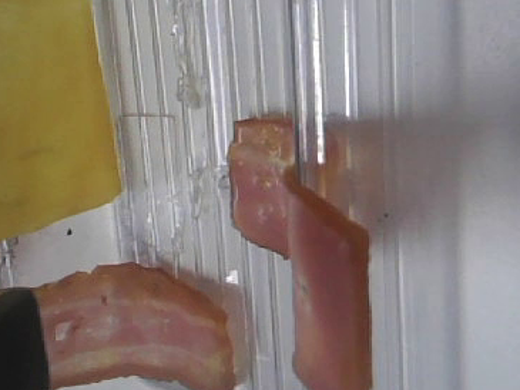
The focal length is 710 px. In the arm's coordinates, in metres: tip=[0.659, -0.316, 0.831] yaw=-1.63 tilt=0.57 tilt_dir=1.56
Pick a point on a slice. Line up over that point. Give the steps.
Slice: pixel (121, 319)
Spot straight below the gripper: (356, 275)
Gap right in the image ≈ -0.123 m
Gap up in the image ≈ -0.091 m
Image right, in the arm's axes = (cos(yaw), sin(yaw)) = (cos(-1.63), sin(-1.63)) = (-0.059, -0.998)
Image up, in the arm's axes = (-sin(yaw), cos(yaw)) = (0.998, -0.059)
Move = gap right × image right + gap up × image up = -0.123 × (-0.059, -0.998) + (-0.091) × (0.998, -0.059) = (-0.084, 0.128) m
Target = tip + move = (0.659, -0.316) + (-0.084, 0.128) = (0.575, -0.188) m
Distance to move = √((-0.084)² + 0.128²) = 0.153 m
Already lined up (within 0.02 m)? 0.153 ≥ 0.02, so no
